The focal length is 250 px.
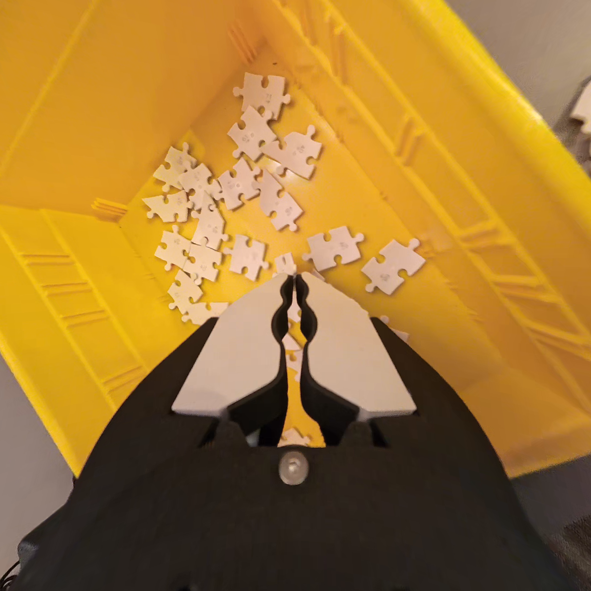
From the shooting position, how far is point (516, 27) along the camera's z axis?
0.13 meters

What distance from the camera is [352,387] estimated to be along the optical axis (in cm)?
6.9

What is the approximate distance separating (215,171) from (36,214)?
0.412 feet

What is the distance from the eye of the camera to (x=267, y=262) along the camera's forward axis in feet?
0.60

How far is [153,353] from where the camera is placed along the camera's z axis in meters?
0.18

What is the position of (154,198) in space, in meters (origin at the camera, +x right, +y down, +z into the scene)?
(-0.115, -0.080, 0.202)

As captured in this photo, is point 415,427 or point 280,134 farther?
point 280,134

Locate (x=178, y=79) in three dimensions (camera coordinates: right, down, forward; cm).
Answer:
(-7.4, -13.6, 15.7)

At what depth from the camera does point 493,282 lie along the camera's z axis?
0.10m

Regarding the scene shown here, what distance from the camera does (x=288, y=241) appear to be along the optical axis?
0.586 feet

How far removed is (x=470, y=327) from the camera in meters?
0.15

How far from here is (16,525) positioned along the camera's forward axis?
360 millimetres

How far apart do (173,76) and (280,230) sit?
0.11 m

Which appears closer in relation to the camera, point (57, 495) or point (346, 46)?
point (346, 46)

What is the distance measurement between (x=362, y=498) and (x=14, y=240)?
0.741 ft

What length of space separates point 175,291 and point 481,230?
20.8cm

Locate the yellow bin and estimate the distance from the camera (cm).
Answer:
(96, 128), 15.4 cm
